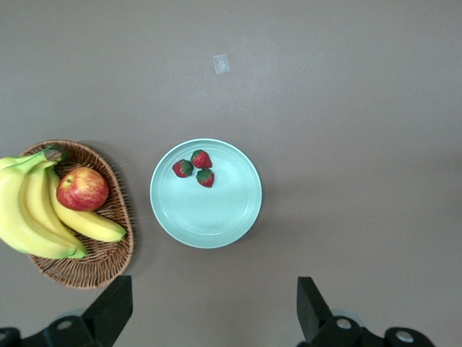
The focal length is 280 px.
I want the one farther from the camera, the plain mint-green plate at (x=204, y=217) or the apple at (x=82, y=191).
The plain mint-green plate is the more distant one.
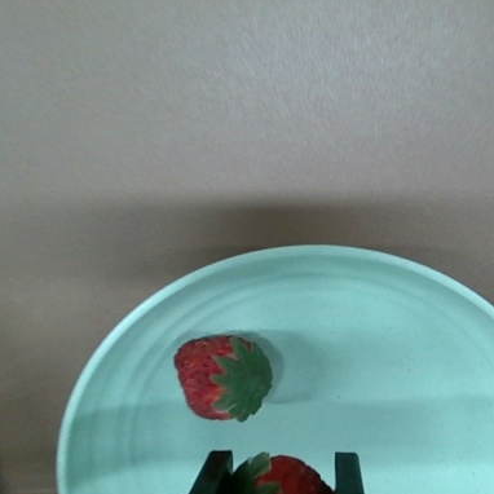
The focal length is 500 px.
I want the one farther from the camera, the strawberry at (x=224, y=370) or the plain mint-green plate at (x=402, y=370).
The plain mint-green plate is the more distant one.
